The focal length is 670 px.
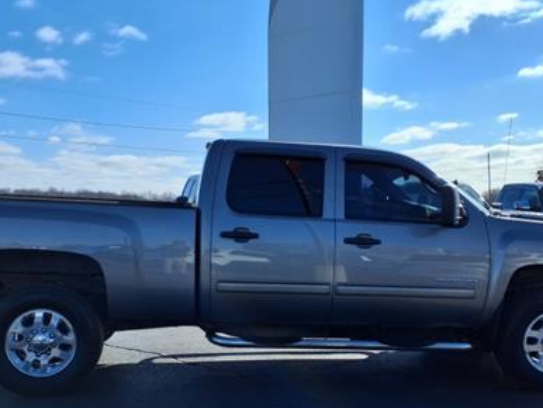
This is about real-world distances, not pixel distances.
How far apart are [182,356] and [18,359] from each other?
1.92 meters

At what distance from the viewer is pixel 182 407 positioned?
16.3 feet

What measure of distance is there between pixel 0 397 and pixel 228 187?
2.45m

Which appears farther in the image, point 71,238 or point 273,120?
point 273,120

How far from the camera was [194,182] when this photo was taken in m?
6.78

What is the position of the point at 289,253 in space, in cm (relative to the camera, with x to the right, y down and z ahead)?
(14, 40, 525)

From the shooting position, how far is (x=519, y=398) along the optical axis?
5.23m

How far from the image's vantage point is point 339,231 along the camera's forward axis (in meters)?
5.30

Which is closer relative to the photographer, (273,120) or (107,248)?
(107,248)

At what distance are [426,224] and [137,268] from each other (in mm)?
2337

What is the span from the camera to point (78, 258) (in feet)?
17.2

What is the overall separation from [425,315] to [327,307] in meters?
0.83

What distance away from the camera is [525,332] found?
5.34 meters

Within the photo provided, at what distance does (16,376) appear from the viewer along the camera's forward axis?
5034 millimetres

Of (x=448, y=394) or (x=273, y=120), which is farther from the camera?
(x=273, y=120)

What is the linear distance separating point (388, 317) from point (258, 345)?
1.10 metres

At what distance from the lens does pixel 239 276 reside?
17.2 feet

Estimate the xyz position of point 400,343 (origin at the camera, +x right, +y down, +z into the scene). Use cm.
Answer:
(104, 114, 535)

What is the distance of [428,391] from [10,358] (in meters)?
3.35

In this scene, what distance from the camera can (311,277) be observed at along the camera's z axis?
527cm

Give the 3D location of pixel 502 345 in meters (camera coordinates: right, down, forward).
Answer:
(1.89, 1.16, 5.39)
